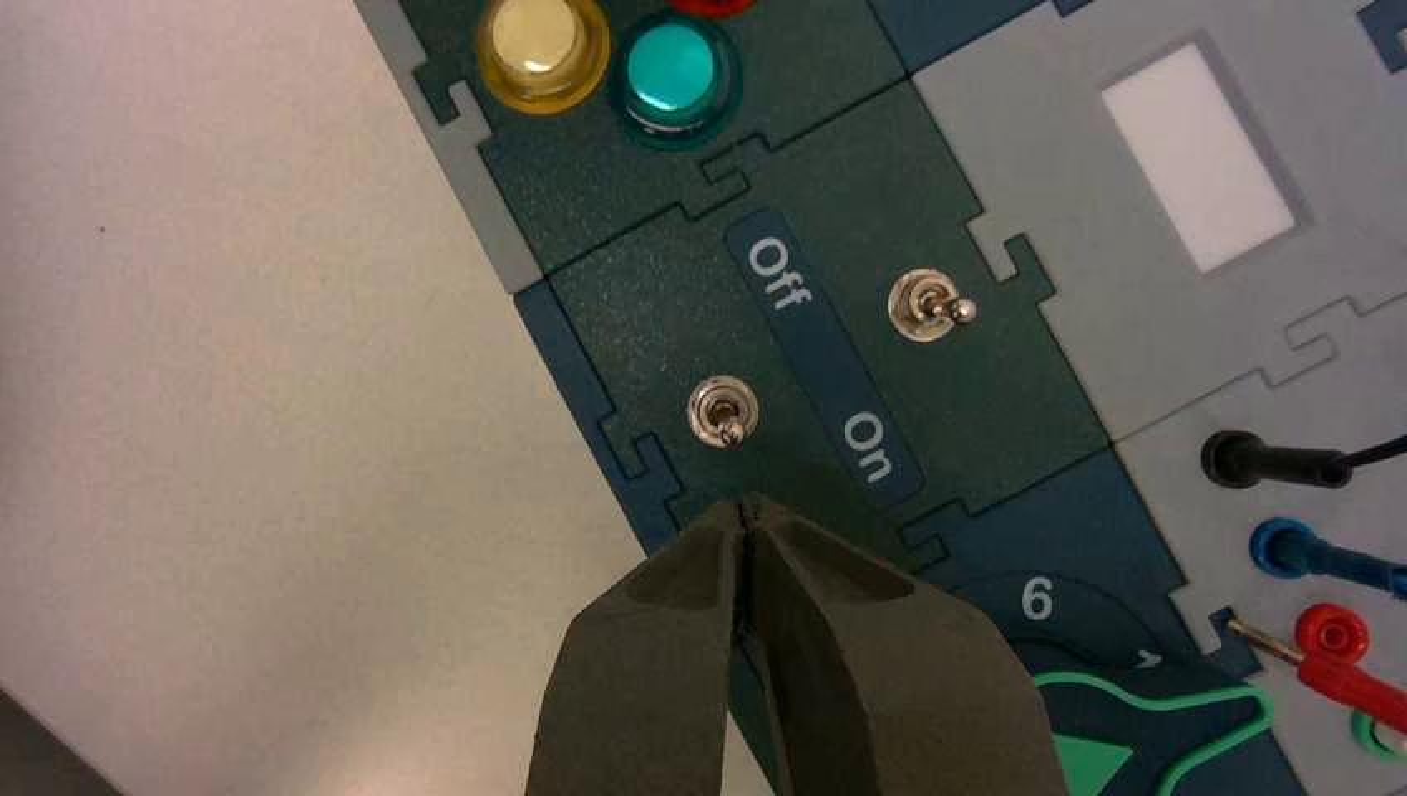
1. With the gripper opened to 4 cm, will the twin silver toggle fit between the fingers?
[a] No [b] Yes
[b]
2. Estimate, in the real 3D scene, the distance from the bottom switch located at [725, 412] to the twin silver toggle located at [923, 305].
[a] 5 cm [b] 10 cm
[a]
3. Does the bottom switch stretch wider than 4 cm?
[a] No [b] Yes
[a]
